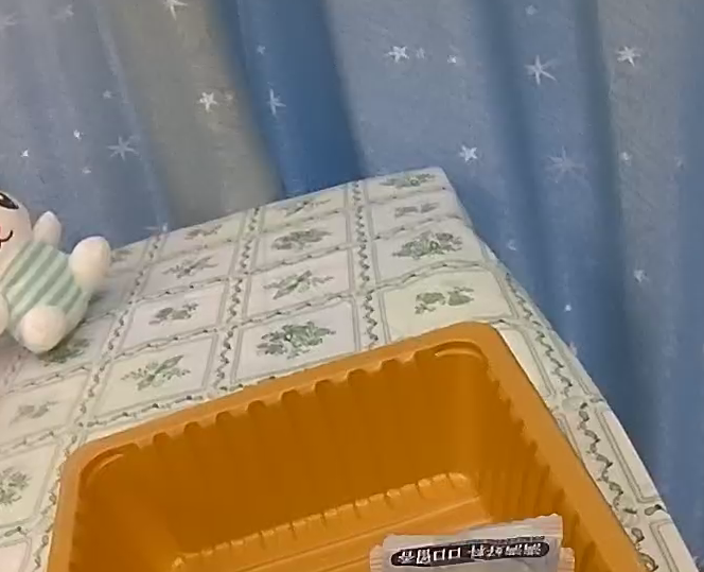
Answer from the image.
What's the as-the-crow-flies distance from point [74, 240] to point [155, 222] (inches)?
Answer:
4.1 inches
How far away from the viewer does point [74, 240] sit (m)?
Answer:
0.926 metres
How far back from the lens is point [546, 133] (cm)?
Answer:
81.9 centimetres
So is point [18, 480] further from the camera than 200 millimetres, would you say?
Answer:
Yes
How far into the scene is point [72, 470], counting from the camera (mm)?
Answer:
357 millimetres
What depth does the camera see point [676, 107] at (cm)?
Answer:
73.7 centimetres
